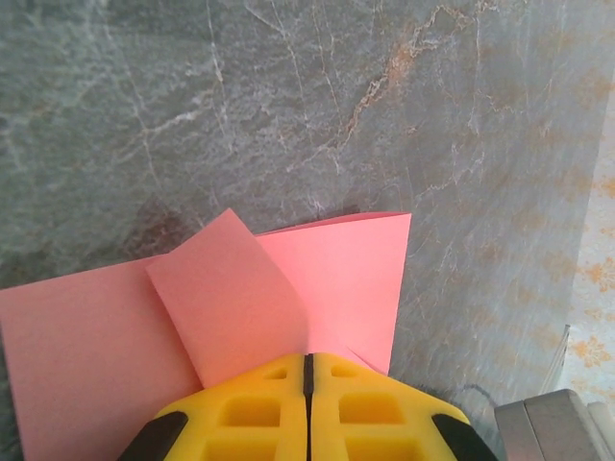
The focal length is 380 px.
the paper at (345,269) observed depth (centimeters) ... 9.8
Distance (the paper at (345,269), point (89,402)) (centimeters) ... 6.2
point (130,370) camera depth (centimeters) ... 6.4
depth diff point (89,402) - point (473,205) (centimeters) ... -11.4
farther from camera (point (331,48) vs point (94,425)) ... point (331,48)
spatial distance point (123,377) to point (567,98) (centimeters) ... 35.6
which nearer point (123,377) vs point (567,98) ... point (123,377)
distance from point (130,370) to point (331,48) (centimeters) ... 7.8
